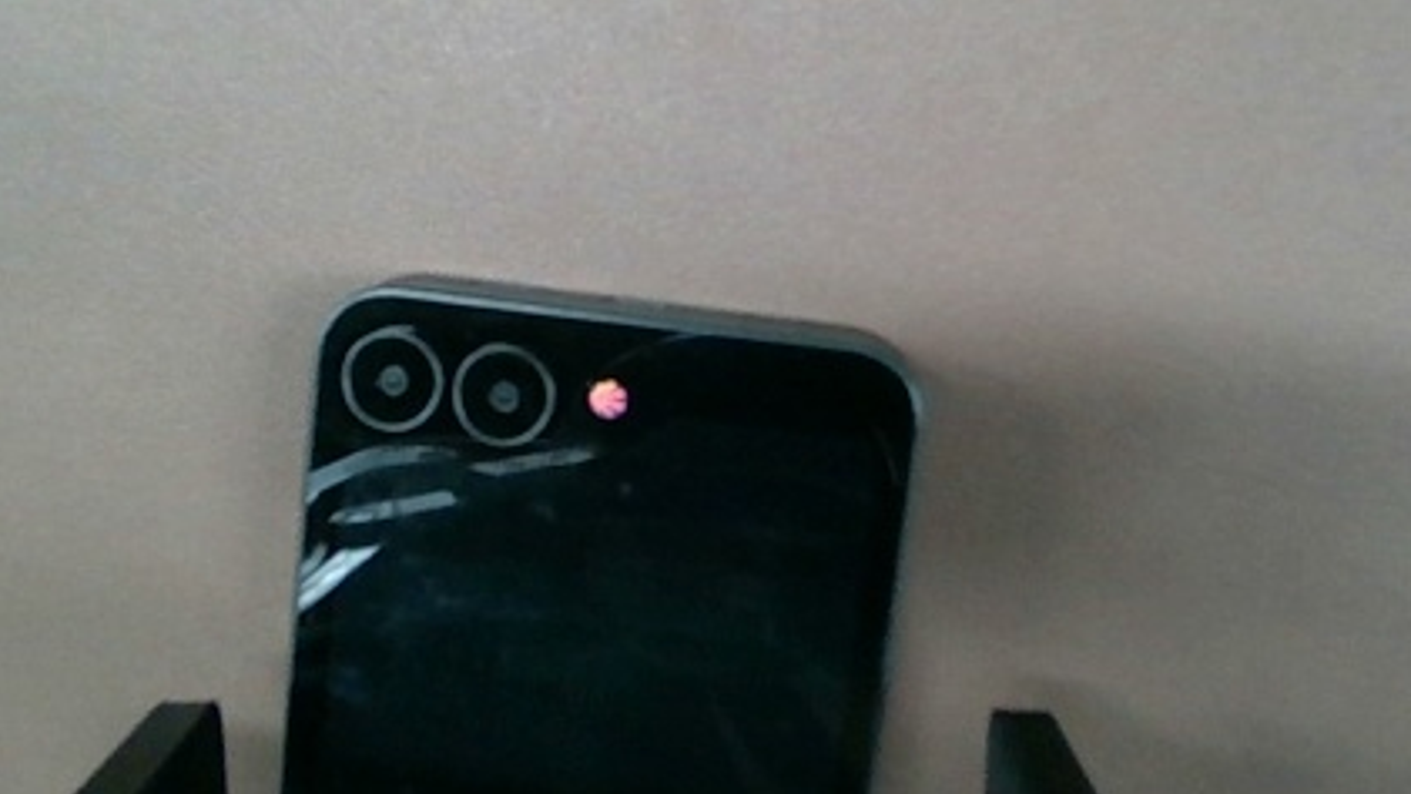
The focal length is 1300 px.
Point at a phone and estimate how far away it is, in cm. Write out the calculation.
Pixel: (601, 551)
Edges: (296, 598), (884, 674)
Span in pixels = √((884 - 296)² + (674 - 598)²) = 593 px
Real span ≈ 7.1 cm
Depth = focal length · real span / span in pixels = 1300 · 7.1 / 593 = 15.6 cm
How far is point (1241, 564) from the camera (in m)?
0.162
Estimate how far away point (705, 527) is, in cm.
15.2
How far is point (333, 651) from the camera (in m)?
0.156
